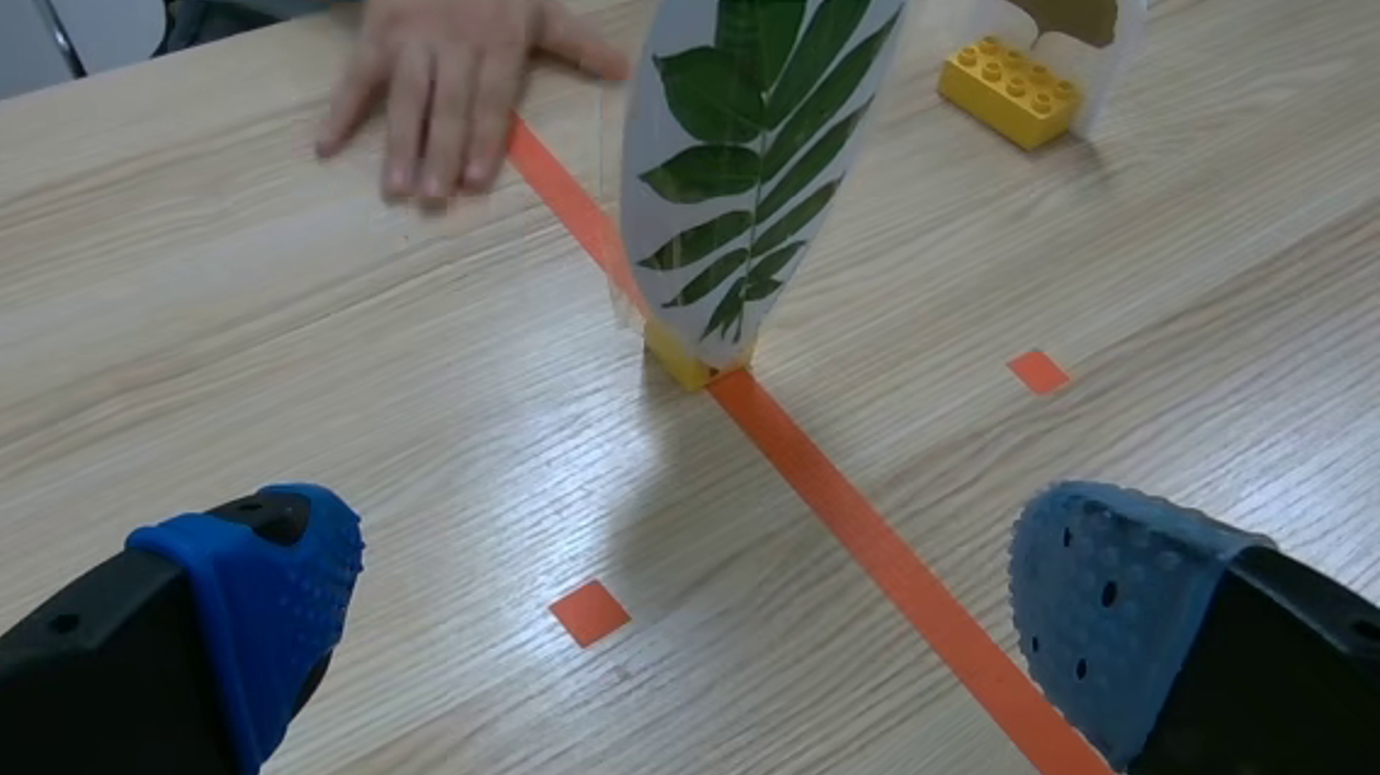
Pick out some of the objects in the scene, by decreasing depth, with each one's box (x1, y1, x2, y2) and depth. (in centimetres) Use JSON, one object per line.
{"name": "yellow toy brick", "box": [938, 36, 1081, 151], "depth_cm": 47.3}
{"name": "orange square marker", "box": [1008, 350, 1071, 396], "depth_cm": 39.6}
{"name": "yellow toy brick", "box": [644, 321, 731, 391], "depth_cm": 37.2}
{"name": "laminated green leaf", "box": [702, 279, 746, 338], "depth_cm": 33.8}
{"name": "laminated green leaf", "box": [743, 243, 807, 301], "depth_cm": 33.3}
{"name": "orange square marker", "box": [549, 581, 629, 649], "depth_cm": 32.5}
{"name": "laminated green leaf", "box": [666, 248, 748, 306], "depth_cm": 31.4}
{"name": "laminated green leaf", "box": [751, 180, 841, 258], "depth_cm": 30.7}
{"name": "laminated green leaf", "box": [641, 209, 753, 270], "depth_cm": 30.1}
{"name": "laminated green leaf", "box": [758, 104, 865, 221], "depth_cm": 28.2}
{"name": "laminated green leaf", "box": [641, 146, 760, 204], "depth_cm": 27.5}
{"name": "laminated green leaf", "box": [765, 12, 899, 172], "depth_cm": 26.0}
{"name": "laminated green leaf", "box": [654, 46, 763, 143], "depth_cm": 25.3}

